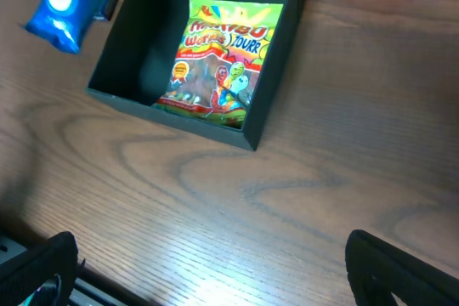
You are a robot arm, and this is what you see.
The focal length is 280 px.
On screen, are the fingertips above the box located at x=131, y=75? No.
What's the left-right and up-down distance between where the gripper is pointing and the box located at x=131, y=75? Needs 4.2 inches to the left and 0.4 inches up to point at the box.
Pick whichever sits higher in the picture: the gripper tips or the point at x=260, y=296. The gripper tips are higher in the picture.
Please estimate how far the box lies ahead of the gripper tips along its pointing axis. 12.4 inches.
